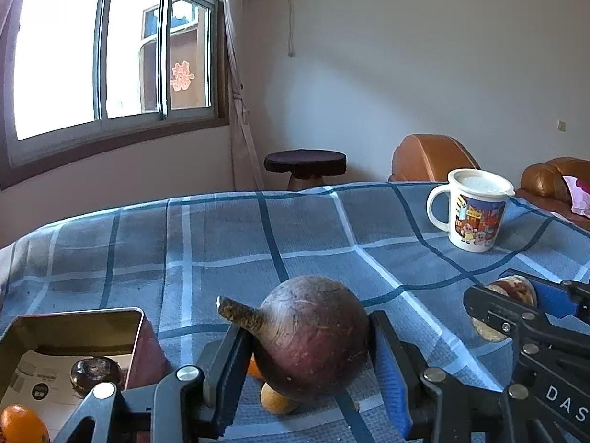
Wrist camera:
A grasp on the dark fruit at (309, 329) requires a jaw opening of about 4.4 centimeters.
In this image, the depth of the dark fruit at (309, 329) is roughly 9.6 centimeters.
